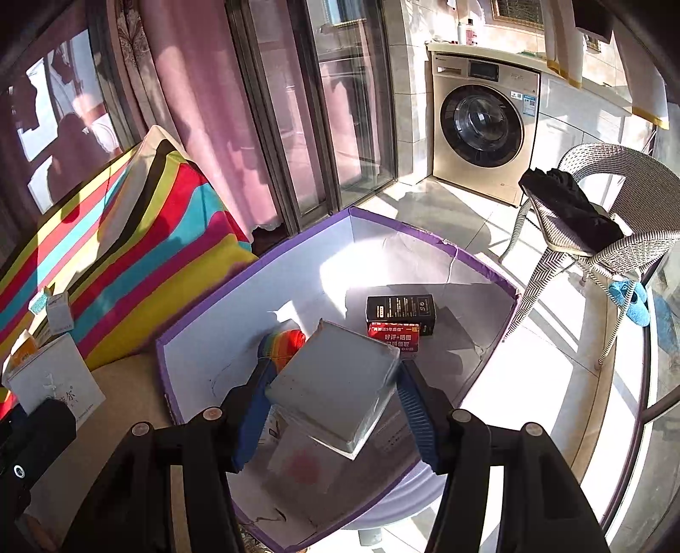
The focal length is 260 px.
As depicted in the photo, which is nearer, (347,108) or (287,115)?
(287,115)

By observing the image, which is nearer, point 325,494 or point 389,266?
point 325,494

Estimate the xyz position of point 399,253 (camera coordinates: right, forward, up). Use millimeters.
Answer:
(82, 320, 52)

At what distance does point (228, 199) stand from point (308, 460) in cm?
103.6

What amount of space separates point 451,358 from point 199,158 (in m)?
1.006

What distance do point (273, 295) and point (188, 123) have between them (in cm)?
82.4

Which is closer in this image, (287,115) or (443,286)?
(443,286)

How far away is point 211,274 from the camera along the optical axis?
0.253m

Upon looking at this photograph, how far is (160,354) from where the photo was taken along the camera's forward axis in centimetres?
21.4

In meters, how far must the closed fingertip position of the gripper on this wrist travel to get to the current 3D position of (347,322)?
0.217

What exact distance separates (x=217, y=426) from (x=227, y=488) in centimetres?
2.3

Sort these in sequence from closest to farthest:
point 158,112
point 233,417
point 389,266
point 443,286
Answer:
point 233,417, point 443,286, point 389,266, point 158,112

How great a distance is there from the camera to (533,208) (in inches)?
21.20

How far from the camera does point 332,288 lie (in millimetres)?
383

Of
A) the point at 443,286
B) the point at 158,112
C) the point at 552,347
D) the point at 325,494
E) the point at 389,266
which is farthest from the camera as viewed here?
the point at 552,347

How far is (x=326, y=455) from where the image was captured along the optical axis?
211 mm

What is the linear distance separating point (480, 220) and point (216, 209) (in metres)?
1.281

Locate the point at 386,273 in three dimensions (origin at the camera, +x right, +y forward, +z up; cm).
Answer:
(7.2, 35.6, 3.0)

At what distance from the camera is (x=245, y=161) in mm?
914

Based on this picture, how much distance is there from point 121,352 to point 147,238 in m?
0.187

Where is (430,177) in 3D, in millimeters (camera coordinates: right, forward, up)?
(609, 1468, 749)

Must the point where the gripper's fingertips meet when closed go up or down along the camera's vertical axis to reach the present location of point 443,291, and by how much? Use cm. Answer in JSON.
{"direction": "up", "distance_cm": 4.1}

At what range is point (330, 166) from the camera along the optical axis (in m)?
1.040

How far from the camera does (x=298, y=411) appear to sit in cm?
8.5

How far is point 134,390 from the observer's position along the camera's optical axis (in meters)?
0.169

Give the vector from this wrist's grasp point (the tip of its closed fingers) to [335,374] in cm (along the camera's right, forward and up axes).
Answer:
(-0.1, -3.4, 0.7)

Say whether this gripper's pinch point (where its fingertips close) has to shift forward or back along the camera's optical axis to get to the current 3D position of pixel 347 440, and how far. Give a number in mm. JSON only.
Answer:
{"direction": "back", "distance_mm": 51}
